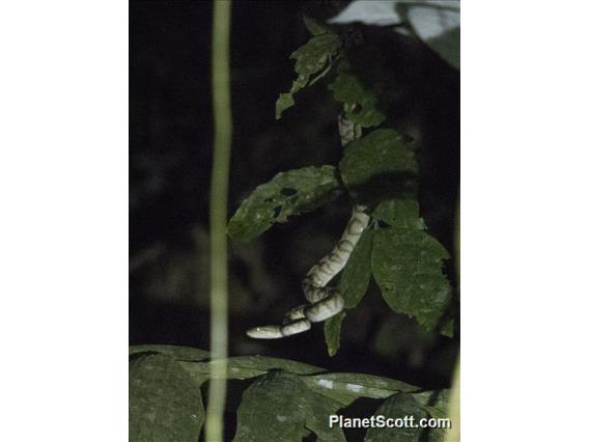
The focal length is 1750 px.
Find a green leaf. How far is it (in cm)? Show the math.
Pixel: (251, 367)
Endpoints: (184, 367), (323, 368)
Apparent size = √((323 − 184)² + (368 − 367)²) = 139 px
Physical size ≈ 11.8 cm
Depth = focal length × physical size ÷ apparent size = 1750 × 11.8 ÷ 139 = 148.6 cm
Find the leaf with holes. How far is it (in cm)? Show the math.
Pixel: (284, 200)
Endpoints: (228, 228), (336, 173)
Apparent size = √((336 − 228)² + (228 − 173)²) = 121 px
Physical size ≈ 10.2 cm
Depth = focal length × physical size ÷ apparent size = 1750 × 10.2 ÷ 121 = 147.5 cm
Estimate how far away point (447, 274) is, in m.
1.459
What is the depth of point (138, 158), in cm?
146.8
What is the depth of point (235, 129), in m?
1.474
